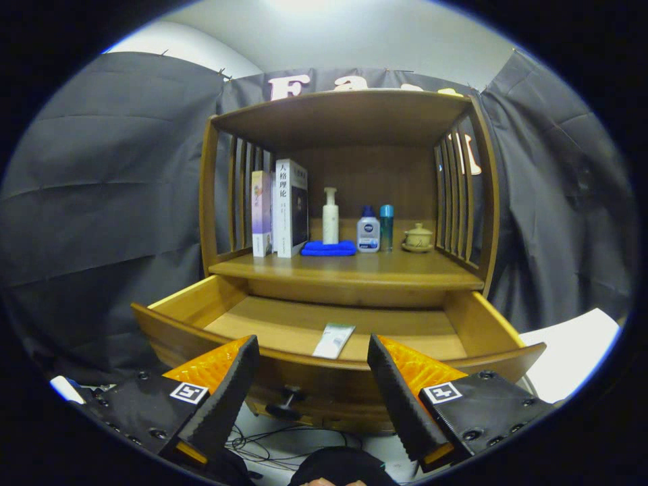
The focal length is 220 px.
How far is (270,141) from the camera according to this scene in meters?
0.546

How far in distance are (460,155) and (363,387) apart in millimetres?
535

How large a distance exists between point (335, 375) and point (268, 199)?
1.545 ft

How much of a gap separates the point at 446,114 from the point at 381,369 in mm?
496

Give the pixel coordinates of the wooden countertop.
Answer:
(354,266)

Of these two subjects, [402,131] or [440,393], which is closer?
[440,393]

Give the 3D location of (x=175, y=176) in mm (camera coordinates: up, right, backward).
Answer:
(332, -625, -745)

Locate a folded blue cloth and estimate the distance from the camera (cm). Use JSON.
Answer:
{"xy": [328, 248], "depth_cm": 51.7}

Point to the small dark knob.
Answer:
(285, 408)

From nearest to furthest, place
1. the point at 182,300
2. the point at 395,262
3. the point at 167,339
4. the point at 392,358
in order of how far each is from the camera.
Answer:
the point at 392,358
the point at 167,339
the point at 182,300
the point at 395,262

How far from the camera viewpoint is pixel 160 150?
2.145 ft

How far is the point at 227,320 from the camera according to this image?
38.4cm

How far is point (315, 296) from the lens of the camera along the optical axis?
475 millimetres

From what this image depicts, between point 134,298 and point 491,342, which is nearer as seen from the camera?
point 491,342

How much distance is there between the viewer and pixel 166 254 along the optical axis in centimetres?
73.9

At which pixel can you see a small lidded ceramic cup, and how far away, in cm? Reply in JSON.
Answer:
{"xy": [418, 237], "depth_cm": 51.3}

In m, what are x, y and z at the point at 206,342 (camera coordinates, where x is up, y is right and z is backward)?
(-0.109, -0.114, -0.171)

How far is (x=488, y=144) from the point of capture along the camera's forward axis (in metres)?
0.256

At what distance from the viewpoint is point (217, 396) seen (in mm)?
64

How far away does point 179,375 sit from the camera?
75 millimetres

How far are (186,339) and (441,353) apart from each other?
0.360 metres

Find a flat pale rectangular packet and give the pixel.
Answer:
(334, 339)

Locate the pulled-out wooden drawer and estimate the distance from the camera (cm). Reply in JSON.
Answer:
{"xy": [178, 337], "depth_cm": 18.4}
